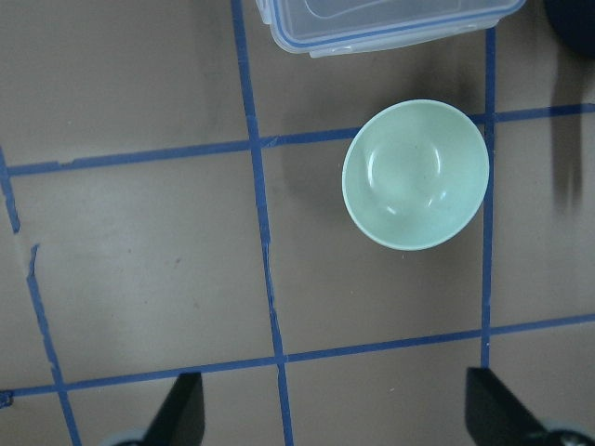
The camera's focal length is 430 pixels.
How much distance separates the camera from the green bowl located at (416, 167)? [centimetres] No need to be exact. around 44 centimetres
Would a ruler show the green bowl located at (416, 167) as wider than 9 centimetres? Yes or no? yes
